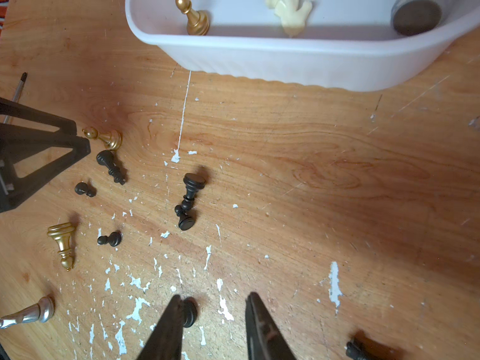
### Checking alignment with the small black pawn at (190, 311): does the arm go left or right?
left

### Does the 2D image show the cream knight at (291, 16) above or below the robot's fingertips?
Above.

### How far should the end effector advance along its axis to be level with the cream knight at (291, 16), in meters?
0.15

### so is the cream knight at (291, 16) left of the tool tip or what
No.

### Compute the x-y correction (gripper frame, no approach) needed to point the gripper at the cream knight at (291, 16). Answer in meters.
right: 0.06 and up: 0.12

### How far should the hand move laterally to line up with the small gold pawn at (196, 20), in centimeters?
left: 2

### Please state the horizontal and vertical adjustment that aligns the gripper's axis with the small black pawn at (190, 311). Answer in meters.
left: 0.02 and down: 0.09

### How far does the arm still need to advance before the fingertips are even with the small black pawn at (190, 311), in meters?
0.06

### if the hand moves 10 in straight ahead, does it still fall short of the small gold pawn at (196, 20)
No.

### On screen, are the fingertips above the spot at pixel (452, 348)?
Yes.

